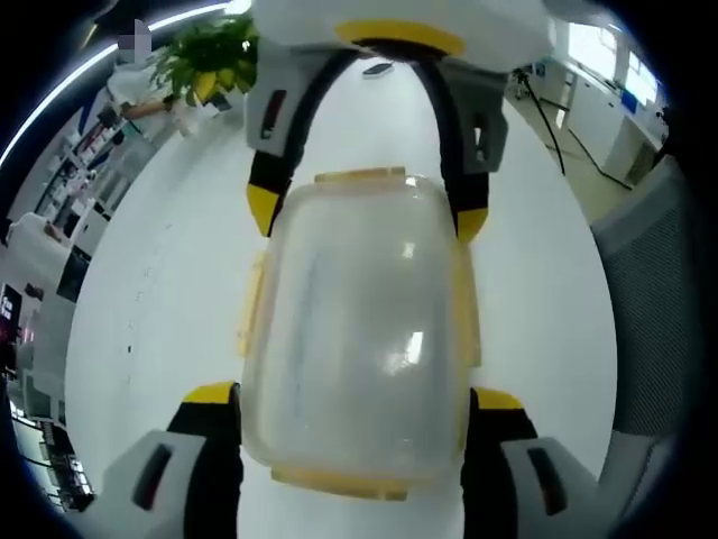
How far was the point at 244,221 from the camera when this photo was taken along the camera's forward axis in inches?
10.03

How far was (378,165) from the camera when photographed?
25.3 cm

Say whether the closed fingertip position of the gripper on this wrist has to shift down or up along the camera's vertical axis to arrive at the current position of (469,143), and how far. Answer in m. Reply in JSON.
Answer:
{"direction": "up", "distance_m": 0.114}

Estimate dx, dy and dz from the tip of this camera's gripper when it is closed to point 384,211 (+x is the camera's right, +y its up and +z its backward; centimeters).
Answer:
(2.5, 10.5, -6.5)

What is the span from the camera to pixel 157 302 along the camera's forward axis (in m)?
0.233

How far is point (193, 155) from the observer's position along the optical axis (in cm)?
41.8

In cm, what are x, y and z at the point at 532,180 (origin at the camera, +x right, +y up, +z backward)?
(21.3, 11.8, -21.0)

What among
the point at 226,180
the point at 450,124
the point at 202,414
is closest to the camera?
the point at 202,414

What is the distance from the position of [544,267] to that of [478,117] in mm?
159

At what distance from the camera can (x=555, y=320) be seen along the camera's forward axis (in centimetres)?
14.5

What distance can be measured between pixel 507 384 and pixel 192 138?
873mm

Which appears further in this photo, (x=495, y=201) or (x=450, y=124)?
(x=495, y=201)

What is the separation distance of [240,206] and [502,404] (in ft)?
1.054

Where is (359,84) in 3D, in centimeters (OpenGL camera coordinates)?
(0.7, 43.2, -40.2)

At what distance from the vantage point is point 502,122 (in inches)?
3.09

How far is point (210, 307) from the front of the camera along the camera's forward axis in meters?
0.212

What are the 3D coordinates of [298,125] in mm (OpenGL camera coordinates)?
(-26, 69, -89)

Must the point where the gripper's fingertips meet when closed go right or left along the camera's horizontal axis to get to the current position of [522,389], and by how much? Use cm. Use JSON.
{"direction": "right", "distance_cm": 12.7}

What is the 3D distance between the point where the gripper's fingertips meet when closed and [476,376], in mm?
94

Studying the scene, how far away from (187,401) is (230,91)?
21.27 inches

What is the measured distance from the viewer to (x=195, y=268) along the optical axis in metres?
0.240

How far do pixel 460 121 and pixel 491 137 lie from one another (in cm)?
1.8

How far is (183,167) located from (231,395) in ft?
1.845

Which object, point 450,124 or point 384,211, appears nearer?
point 450,124

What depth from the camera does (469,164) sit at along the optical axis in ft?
0.321

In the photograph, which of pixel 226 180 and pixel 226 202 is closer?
pixel 226 202

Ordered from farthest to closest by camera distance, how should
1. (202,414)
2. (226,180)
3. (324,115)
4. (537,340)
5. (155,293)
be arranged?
(324,115)
(226,180)
(155,293)
(537,340)
(202,414)
